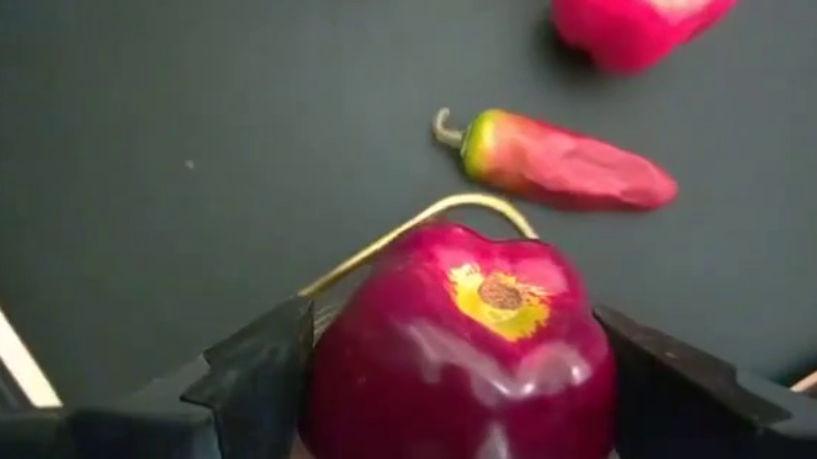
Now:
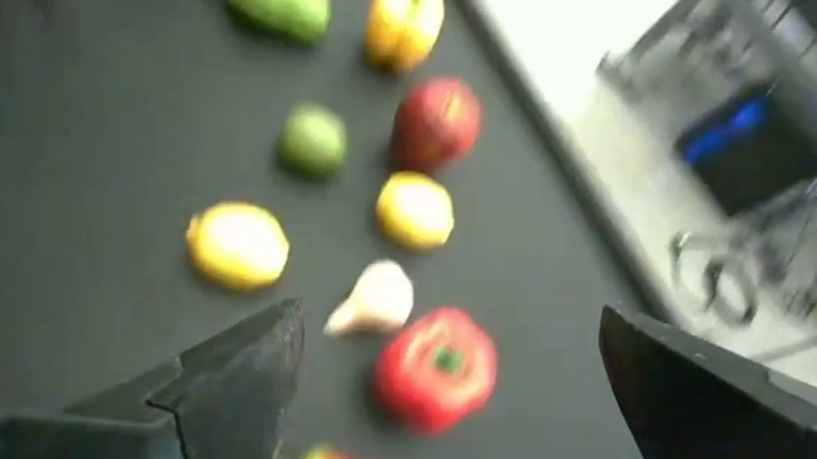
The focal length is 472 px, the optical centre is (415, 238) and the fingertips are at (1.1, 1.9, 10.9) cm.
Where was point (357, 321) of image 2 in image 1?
out of view
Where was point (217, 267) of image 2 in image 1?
out of view
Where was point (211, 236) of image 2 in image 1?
out of view
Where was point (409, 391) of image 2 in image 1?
[606, 5]
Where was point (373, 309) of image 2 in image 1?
out of view
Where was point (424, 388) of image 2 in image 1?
out of view
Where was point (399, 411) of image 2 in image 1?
[592, 45]
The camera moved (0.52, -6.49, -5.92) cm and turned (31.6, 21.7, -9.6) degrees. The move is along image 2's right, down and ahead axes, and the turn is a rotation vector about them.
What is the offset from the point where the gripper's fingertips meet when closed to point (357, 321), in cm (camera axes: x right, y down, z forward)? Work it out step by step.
In image 1: out of view, so can't triangulate
Depth by eye ≈ 36.6 cm
Right of the camera = (x − centre x) × depth / focal length = (357 − 415) × 36.6 / 472 = -4.5 cm
Down from the camera = (y − centre y) × depth / focal length = (321 − 238) × 36.6 / 472 = 6.4 cm
From the fingertips = (right, down, depth) − fingertips = (-4.5, 6.4, 36.6) − (1.1, 1.9, 10.9) = (-5.6, 4.5, 25.7) cm
Is that point where the fingertips would close? no
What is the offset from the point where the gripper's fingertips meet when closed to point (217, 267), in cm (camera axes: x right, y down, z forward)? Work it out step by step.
In image 1: out of view, so can't triangulate
Depth by eye ≈ 32.6 cm
Right of the camera = (x − centre x) × depth / focal length = (217 − 415) × 32.6 / 472 = -13.7 cm
Down from the camera = (y − centre y) × depth / focal length = (267 − 238) × 32.6 / 472 = 2.0 cm
From the fingertips = (right, down, depth) − fingertips = (-13.7, 2.0, 32.6) − (1.1, 1.9, 10.9) = (-14.8, 0.1, 21.7) cm
Is that point where the fingertips would close? no
